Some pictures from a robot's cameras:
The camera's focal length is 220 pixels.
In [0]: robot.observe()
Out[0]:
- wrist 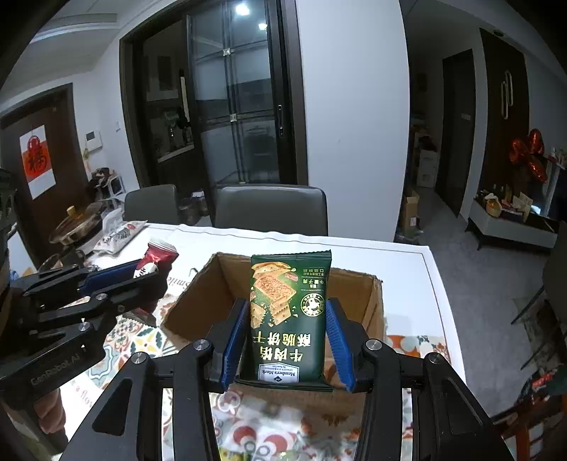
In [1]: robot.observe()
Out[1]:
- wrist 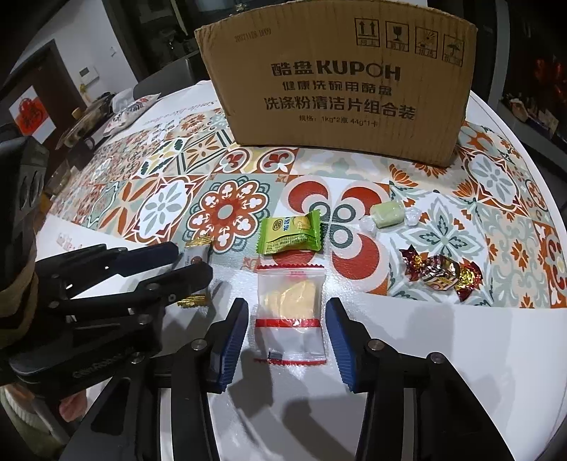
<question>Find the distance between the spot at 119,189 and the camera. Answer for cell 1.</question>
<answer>27.3cm</answer>
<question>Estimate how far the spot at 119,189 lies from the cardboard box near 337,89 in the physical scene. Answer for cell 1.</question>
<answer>34.3cm</answer>
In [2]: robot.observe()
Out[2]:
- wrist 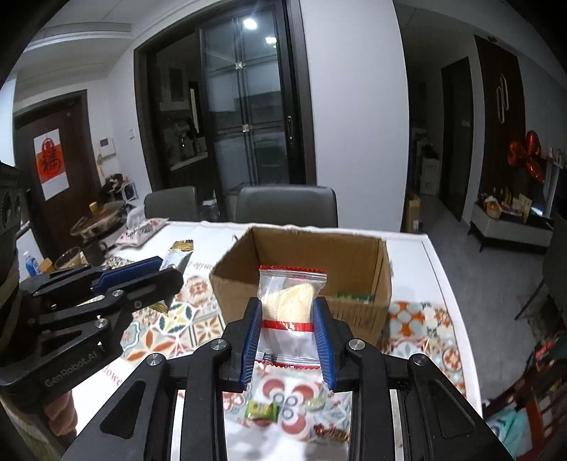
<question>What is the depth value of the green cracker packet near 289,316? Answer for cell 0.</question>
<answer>11.4cm</answer>
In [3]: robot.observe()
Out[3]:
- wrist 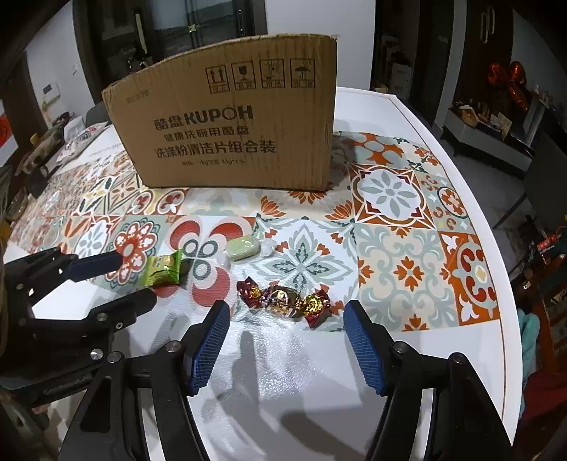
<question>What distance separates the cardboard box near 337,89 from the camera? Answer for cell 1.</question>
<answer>14.3cm</answer>
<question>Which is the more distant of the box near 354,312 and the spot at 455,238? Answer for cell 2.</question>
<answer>the spot at 455,238</answer>
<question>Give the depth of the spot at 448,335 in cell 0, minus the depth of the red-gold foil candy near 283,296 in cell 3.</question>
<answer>16.4cm</answer>
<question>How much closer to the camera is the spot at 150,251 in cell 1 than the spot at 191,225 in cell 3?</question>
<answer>6.1cm</answer>
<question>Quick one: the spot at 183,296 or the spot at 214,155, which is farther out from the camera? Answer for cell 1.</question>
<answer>the spot at 214,155</answer>
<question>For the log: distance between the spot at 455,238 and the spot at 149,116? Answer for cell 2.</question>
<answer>332.1cm</answer>
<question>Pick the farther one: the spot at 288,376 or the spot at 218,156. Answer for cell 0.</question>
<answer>the spot at 218,156</answer>
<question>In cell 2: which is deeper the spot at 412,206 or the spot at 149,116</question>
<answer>the spot at 149,116</answer>
